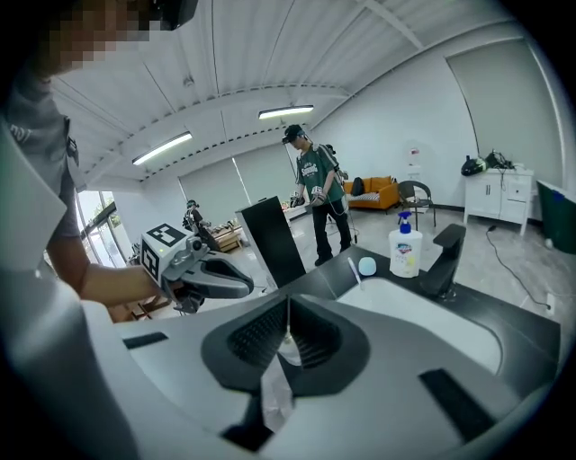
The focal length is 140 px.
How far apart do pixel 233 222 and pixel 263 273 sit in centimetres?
243.8

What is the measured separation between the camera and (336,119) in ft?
9.470

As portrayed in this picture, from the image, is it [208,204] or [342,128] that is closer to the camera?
[342,128]

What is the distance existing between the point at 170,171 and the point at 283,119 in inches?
136.28

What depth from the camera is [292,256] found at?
1.339 m

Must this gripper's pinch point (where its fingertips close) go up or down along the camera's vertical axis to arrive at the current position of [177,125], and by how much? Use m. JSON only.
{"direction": "up", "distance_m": 1.710}

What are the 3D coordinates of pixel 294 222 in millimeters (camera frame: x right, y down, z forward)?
(204, -163, 4085)

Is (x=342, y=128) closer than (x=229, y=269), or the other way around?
(x=229, y=269)

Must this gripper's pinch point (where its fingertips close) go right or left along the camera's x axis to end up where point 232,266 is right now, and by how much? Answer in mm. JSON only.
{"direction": "left", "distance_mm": 92}

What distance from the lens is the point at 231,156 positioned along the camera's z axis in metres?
3.585

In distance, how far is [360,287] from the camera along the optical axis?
35.9 cm

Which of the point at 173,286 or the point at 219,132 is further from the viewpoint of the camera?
the point at 219,132

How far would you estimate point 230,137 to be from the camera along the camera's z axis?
307.7cm

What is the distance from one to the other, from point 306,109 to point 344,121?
3.882ft

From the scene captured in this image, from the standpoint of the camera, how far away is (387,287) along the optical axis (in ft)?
1.073

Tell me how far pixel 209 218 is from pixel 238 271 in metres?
4.222

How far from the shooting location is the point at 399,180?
7.381 ft

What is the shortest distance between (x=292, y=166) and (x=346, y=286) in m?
4.505

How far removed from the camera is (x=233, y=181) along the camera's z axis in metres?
3.788

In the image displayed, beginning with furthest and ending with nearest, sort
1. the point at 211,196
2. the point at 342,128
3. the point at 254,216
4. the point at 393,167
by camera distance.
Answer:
the point at 211,196, the point at 342,128, the point at 393,167, the point at 254,216

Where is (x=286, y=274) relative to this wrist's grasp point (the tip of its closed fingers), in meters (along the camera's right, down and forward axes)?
(-0.007, 0.423, 1.225)

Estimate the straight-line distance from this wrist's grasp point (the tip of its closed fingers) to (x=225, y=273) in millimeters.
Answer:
182

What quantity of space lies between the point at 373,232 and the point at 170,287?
7.926 ft

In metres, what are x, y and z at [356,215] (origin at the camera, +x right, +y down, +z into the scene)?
(1.550, -0.283, 2.856)

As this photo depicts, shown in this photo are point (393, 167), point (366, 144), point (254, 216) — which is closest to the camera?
point (254, 216)

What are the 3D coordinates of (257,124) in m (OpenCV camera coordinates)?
(-0.768, -2.639, 2.925)

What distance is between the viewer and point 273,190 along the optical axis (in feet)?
13.960
